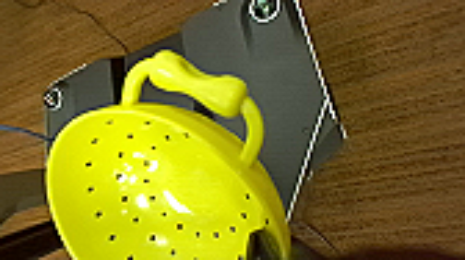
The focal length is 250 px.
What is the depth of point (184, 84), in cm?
11.5
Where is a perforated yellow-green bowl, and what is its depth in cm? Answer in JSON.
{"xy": [161, 195], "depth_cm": 15.2}
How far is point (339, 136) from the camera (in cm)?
46.6
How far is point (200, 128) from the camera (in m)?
0.11
